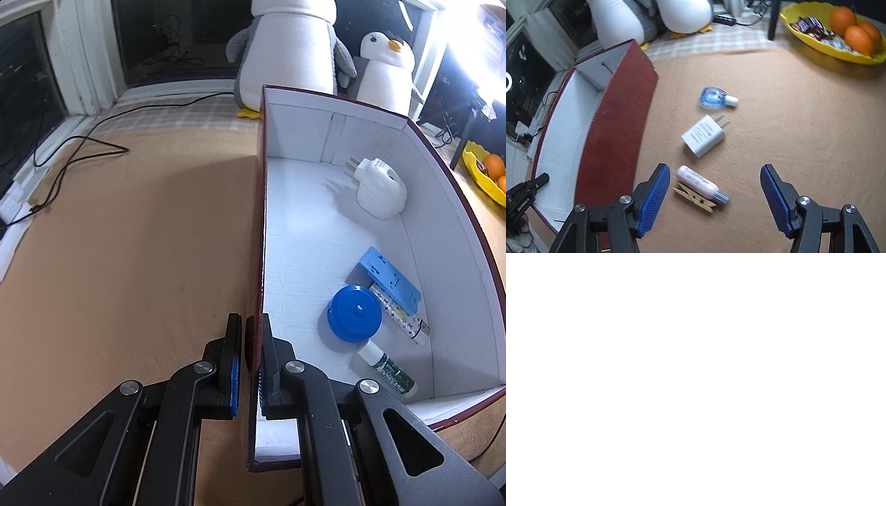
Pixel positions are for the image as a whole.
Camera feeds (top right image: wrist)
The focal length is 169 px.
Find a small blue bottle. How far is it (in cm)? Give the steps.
Location: (715, 97)
Opposite edges: (699, 98), (737, 98)
Apparent span = 737 - 699 = 38 px
Real span ≈ 5.8 cm
Distance from the camera = focal length · real span / apparent span = 169 · 5.8 / 38 = 25.8 cm
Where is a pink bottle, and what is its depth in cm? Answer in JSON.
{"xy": [701, 186], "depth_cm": 18.7}
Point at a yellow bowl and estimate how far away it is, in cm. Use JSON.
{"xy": [836, 51], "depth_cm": 20.9}
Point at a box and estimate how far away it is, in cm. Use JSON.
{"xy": [618, 124], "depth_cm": 20.2}
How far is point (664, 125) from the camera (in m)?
0.260
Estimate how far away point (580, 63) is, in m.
0.259
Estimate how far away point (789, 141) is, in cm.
21.0
